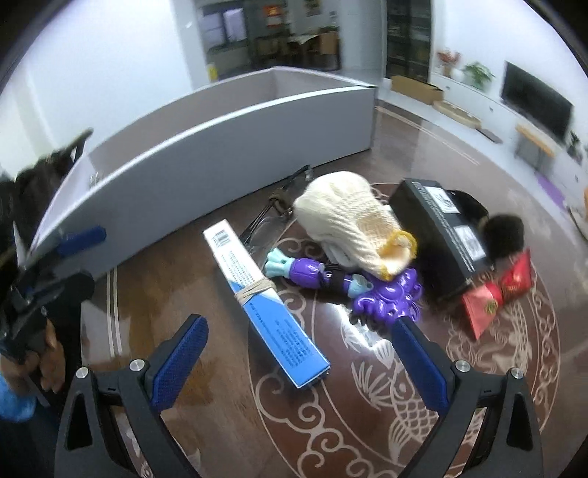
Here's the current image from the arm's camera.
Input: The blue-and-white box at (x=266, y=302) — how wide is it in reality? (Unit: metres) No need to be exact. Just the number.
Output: 0.02
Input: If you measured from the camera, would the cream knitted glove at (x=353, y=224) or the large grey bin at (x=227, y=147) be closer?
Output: cream knitted glove
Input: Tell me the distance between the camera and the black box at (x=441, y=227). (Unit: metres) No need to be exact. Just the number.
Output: 0.15
